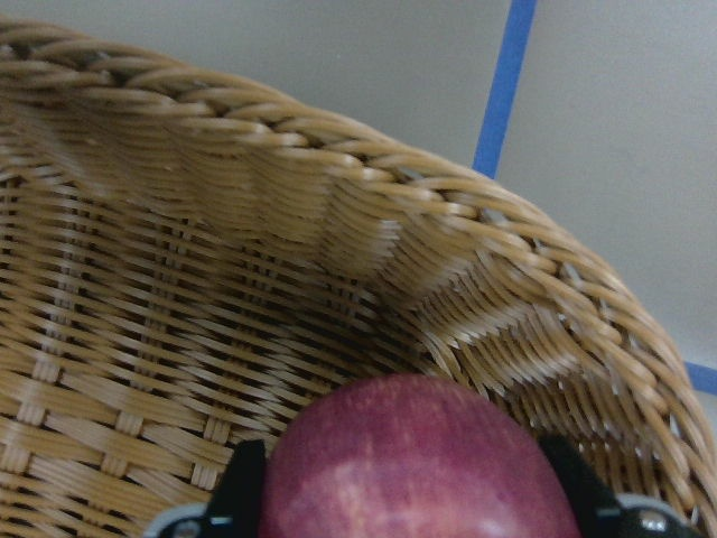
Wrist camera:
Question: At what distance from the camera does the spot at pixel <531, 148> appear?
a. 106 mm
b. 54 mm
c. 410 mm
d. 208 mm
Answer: d

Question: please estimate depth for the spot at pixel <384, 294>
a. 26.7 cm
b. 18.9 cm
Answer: b

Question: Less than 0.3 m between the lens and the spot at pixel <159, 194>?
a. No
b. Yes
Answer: b

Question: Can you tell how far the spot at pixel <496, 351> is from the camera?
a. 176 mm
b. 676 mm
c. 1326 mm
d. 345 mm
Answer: a

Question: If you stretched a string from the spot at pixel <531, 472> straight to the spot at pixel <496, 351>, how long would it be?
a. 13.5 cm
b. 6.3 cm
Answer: b

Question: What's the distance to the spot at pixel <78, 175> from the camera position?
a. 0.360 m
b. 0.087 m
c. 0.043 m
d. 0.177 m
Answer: d

